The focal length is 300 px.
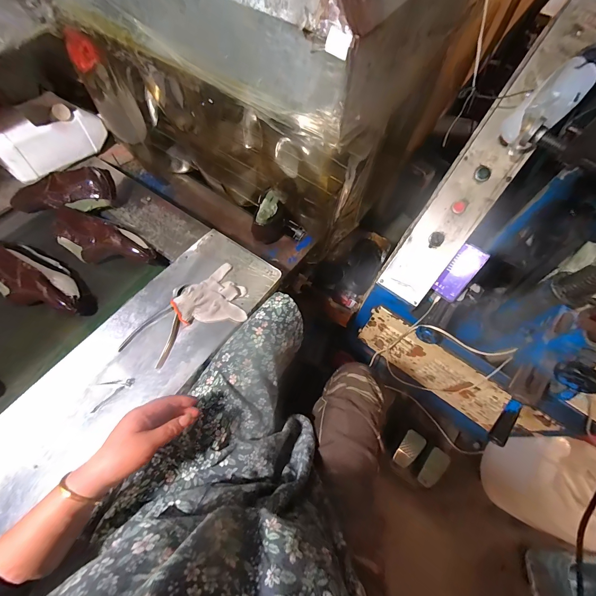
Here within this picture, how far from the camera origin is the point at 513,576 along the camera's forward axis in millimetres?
1116

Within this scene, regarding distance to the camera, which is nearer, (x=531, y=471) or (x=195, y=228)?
(x=195, y=228)

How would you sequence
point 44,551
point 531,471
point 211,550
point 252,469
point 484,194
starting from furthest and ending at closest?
point 531,471
point 484,194
point 252,469
point 44,551
point 211,550

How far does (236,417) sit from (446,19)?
854 millimetres

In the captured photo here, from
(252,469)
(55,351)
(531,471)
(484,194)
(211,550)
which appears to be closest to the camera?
(211,550)

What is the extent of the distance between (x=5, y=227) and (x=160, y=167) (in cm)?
42.7

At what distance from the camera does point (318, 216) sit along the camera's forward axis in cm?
76.3

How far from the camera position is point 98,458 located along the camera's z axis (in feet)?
1.152

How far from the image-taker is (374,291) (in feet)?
2.875

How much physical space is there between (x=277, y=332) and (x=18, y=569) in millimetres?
433

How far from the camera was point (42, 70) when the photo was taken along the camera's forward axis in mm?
846

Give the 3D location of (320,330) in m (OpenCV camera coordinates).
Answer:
(0.098, 0.146, 1.331)

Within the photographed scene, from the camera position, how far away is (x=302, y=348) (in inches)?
52.48

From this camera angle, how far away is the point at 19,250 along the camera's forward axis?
0.696 meters

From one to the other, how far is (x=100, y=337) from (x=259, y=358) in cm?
33.0

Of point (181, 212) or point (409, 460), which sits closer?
point (181, 212)

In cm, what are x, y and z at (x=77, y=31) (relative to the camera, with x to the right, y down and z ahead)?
(-48.7, -58.9, 65.7)

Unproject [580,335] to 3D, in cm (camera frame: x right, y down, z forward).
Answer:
(42.8, 5.7, 45.2)

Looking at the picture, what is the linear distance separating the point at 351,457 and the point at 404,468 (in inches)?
31.90

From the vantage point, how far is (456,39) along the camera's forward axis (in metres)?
0.719

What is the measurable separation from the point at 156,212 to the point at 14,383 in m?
0.474

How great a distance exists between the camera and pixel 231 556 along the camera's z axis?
0.266 meters

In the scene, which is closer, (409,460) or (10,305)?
(10,305)
